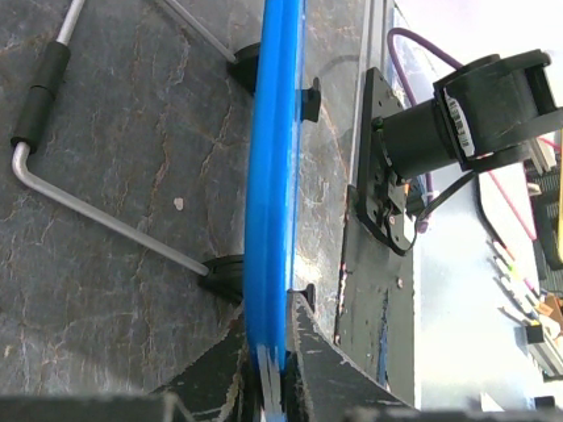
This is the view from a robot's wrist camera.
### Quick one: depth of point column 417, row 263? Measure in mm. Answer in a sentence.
The distance between the lens and point column 417, row 263 is 504 millimetres.

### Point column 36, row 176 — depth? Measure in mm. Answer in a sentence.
Point column 36, row 176 has a depth from the camera of 203 millimetres.

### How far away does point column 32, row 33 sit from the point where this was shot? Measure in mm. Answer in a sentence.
The distance between the lens and point column 32, row 33 is 223 millimetres.

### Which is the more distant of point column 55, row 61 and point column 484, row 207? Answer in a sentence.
Between point column 484, row 207 and point column 55, row 61, the one that lies farther from the camera is point column 484, row 207.

